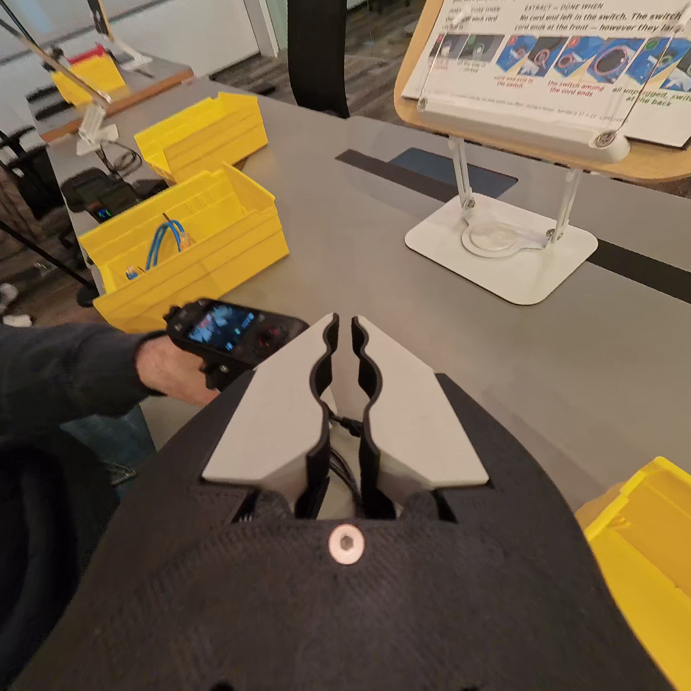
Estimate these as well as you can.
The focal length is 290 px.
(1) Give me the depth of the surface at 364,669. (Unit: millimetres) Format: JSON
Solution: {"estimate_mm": 38}
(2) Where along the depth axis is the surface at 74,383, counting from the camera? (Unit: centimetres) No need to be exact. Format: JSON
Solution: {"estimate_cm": 26}
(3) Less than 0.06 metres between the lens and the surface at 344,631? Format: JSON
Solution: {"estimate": true}
